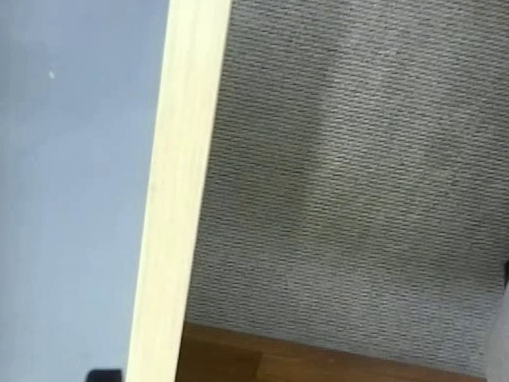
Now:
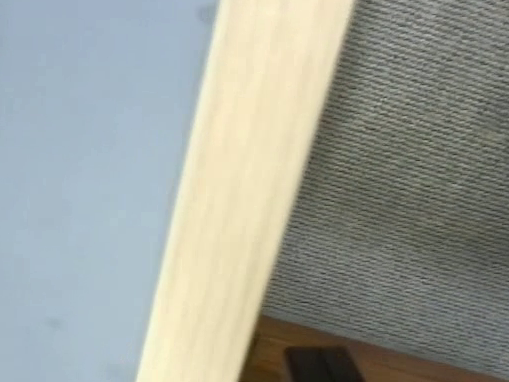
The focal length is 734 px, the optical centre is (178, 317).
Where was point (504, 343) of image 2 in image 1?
[475, 346]
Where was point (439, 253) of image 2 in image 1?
[408, 273]
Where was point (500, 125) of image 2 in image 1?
[445, 164]
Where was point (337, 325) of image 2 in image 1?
[328, 342]
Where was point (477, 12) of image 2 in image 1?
[414, 75]
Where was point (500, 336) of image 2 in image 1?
[471, 340]
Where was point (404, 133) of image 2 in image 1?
[366, 176]
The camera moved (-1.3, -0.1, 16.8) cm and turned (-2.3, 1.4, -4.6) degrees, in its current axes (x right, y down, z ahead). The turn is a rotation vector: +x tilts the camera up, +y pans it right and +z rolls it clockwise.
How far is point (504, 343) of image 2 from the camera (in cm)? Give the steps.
Match in image 1: (475, 346)
Lens distortion: small
With the camera's turn undone = (475, 346) rotated by (2.3, -1.4, 4.6) degrees = (452, 339)
Parallax in x = 452 - 504 = -52 px
Pixels from centre = 452 - 178 = 274 px
Depth = (focal length × move right - pixels from centre × move ahead) / parallax = (734 × (-1.3) - 274 × 16.8) / (-52) = (-954.2 - 4603.2) / (-52) = -5557.4 / (-52) = 106.9 cm
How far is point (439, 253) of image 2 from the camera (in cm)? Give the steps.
Match in image 1: (408, 273)
Lens distortion: small
With the camera's turn undone = (408, 273) rotated by (2.3, -1.4, 4.6) degrees = (393, 262)
Parallax in x = 393 - 439 = -46 px
Pixels from centre = 393 - 178 = 215 px
Depth = (focal length × move right - pixels from centre × move ahead) / parallax = (734 × (-1.3) - 215 × 16.8) / (-46) = (-954.2 - 3612) / (-46) = -4566.2 / (-46) = 99.3 cm
